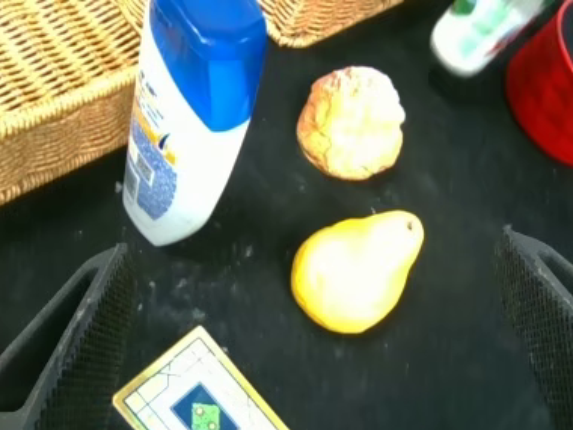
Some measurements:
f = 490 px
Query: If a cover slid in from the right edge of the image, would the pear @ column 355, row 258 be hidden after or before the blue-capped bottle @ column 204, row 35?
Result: before
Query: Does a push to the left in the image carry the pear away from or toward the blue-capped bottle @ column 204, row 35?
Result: toward
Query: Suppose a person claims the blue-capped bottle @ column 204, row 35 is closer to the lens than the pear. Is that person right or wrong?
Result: right
